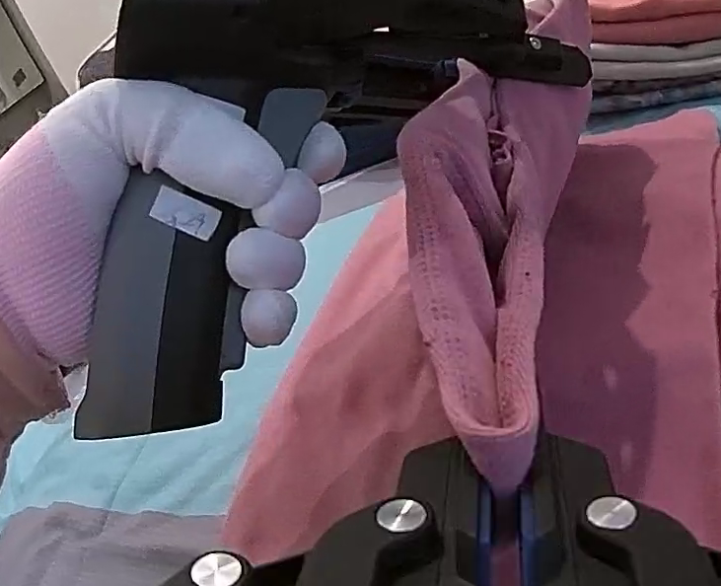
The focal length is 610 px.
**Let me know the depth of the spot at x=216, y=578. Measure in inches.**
About 2.9 inches

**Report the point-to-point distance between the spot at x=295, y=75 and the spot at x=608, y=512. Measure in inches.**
About 5.7 inches

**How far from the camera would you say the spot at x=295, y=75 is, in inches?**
About 6.8 inches

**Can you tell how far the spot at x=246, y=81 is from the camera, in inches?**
About 6.7 inches

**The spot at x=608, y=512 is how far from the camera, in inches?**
About 3.1 inches

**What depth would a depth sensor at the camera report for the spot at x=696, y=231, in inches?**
About 8.4 inches

